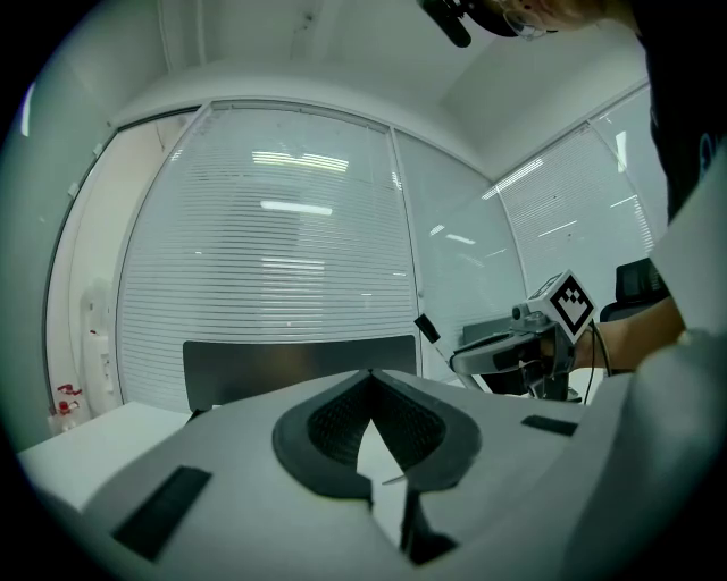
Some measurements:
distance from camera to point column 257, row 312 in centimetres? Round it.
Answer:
50
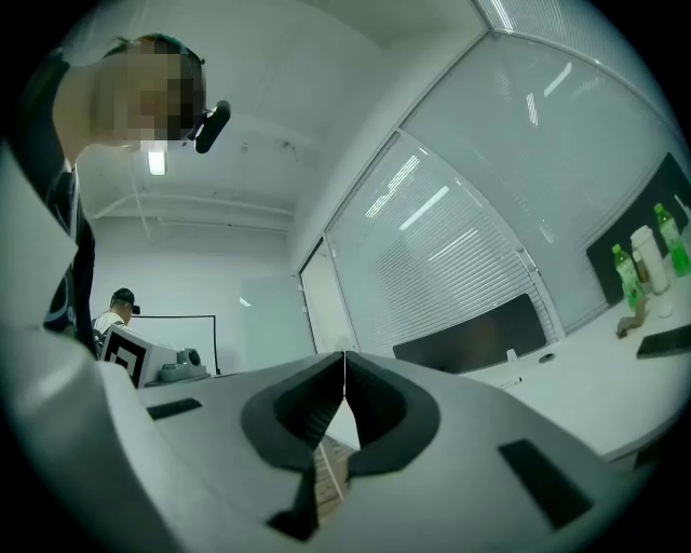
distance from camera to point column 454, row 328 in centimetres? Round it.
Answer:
69
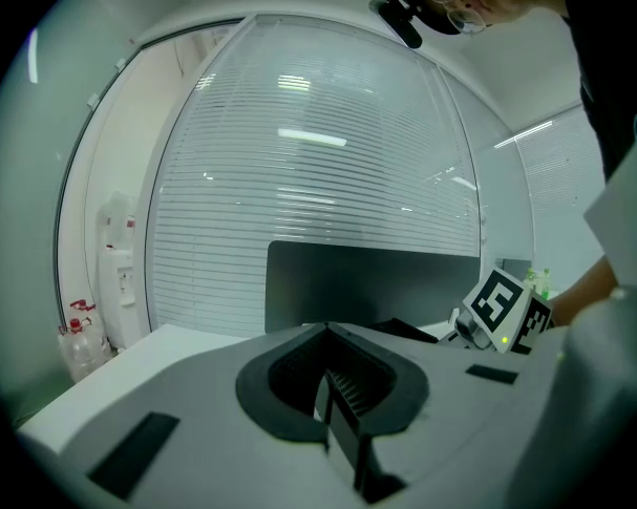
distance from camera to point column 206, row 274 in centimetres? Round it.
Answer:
36
